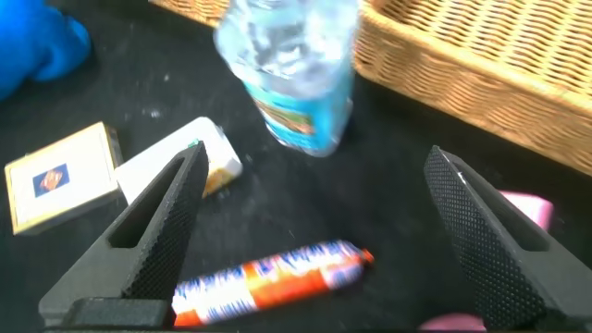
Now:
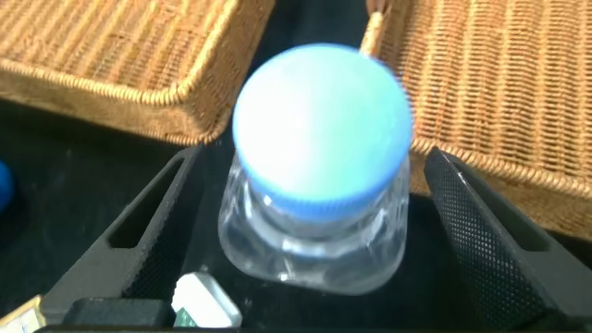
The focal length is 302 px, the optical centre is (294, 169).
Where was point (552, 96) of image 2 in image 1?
[582, 22]
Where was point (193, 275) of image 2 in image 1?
[209, 118]
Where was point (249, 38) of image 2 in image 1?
out of view
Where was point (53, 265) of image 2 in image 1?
[113, 108]
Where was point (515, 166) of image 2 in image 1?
[488, 57]
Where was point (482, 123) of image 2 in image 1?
[495, 41]
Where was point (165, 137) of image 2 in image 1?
[207, 21]
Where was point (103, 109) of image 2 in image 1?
out of view
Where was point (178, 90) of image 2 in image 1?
out of view
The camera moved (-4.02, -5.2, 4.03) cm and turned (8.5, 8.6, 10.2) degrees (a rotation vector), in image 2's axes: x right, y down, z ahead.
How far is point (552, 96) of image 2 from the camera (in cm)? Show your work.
Same point in image 1: (582, 22)
Lens distortion: small
Corrected for the turn = (582, 22) rotated by (-8.5, -8.6, -10.2) degrees = (471, 50)
Shift in x = 471 - 552 = -81 px
Pixels from centre = 471 - 294 = 177 px
Depth = (focal length * move right - pixels from centre * move ahead) / shift = (302 * (-4.02) - 177 * 4.03) / (-81) = (-1214.04 - 713.31) / (-81) = -1927.35 / (-81) = 23.8 cm
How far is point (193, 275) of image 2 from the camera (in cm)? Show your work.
Same point in image 1: (209, 118)
Lens distortion: small
Corrected for the turn = (209, 118) rotated by (-8.5, -8.6, -10.2) degrees = (155, 182)
Shift in y = 182 - 275 = -93 px
Pixels from centre = 182 - 169 = 13 px
Depth = (focal length * move down - pixels from centre * move ahead) / shift = (302 * (-5.2) - 13 * 4.03) / (-93) = (-1570.4 - 52.39) / (-93) = -1622.79 / (-93) = 17.4 cm
